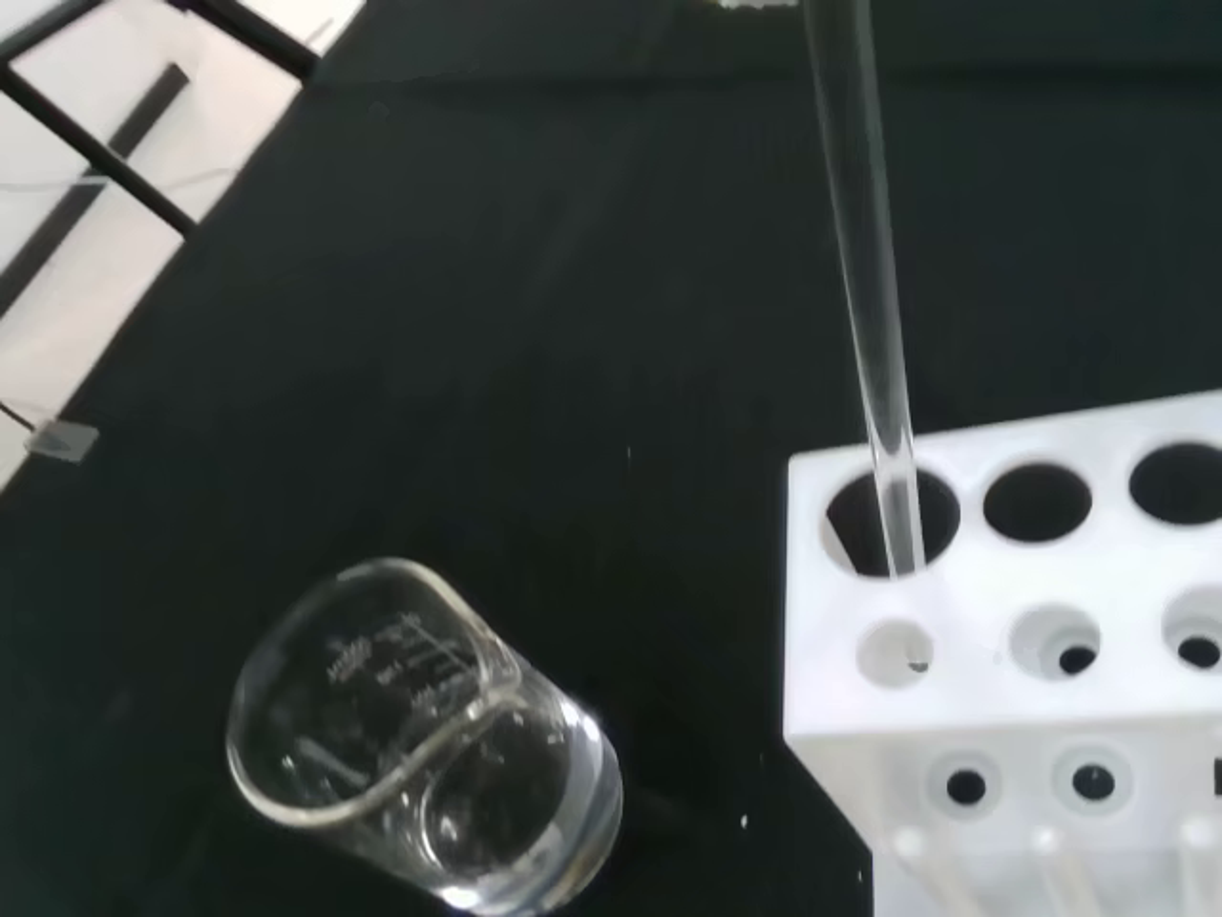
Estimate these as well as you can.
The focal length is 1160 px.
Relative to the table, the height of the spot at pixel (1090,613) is 3.5 in.
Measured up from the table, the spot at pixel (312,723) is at 2.7 in.
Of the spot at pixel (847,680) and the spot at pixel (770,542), the spot at pixel (770,542) is lower.
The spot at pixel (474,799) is 2.2 in above the table.
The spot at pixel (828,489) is 3.5 in above the table.
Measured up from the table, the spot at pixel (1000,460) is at 3.5 in.
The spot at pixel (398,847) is 2.7 in above the table.
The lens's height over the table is 12.2 in.
